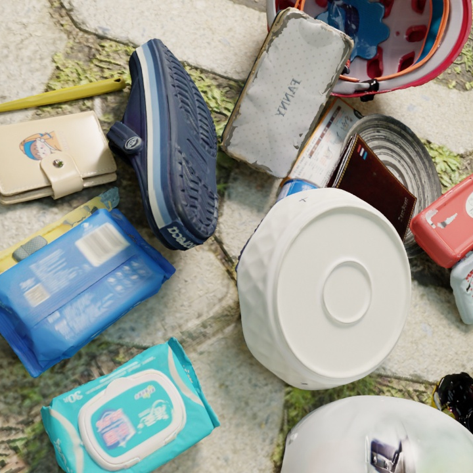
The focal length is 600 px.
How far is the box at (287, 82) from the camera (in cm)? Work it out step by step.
Opposite edges: (319, 20), (250, 165)
Real span ≈ 17.4 cm
Apparent span = √((319 − 250)² + (165 − 20)²) = 161 px
Distance from the camera = focal length × real span ÷ apparent span = 600 × 17.4 ÷ 161 = 64.8 cm
